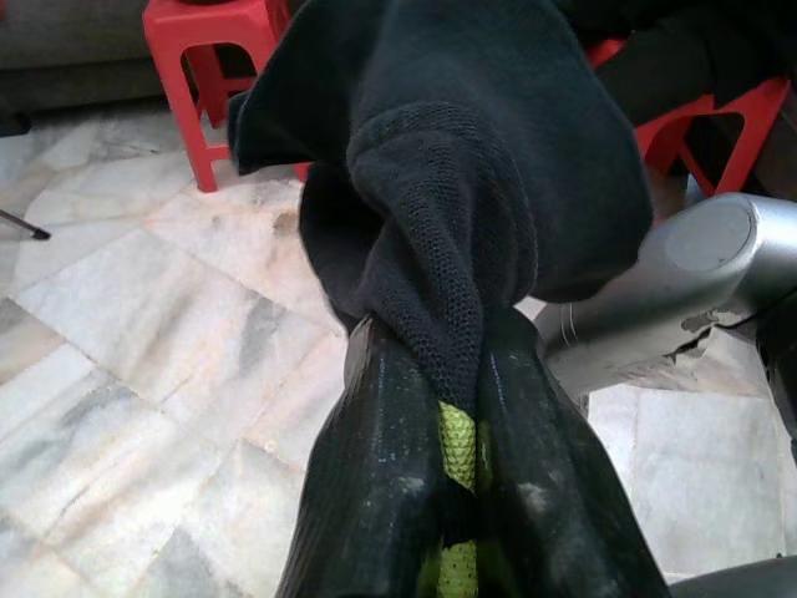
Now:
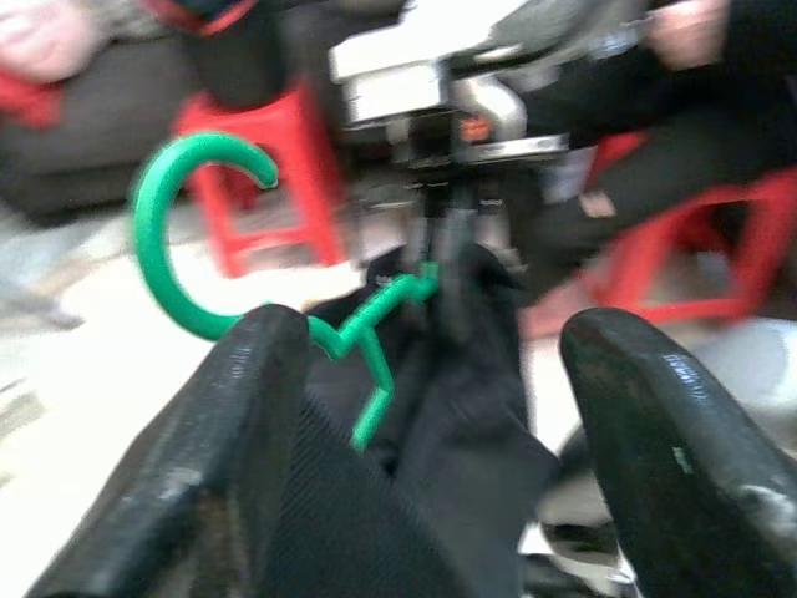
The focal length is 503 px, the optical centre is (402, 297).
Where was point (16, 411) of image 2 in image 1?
out of view
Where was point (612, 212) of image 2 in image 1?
hidden
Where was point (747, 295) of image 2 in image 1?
hidden
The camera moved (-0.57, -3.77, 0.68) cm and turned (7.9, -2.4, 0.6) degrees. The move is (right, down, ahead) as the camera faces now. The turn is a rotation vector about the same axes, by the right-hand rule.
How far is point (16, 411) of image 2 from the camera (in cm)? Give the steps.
In image 1: out of view, so can't triangulate
Depth by eye: about 109.3 cm
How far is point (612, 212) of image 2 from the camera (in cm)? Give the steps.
In image 1: hidden, so can't triangulate
Depth by eye: about 87.8 cm
